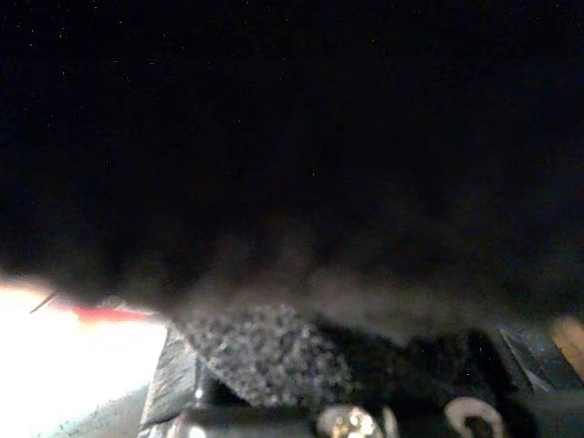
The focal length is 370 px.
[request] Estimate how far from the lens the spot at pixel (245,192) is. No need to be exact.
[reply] ~42 mm.
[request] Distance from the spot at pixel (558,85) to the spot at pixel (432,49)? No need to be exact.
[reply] ~12 mm.
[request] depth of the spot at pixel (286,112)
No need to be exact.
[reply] ~36 mm.
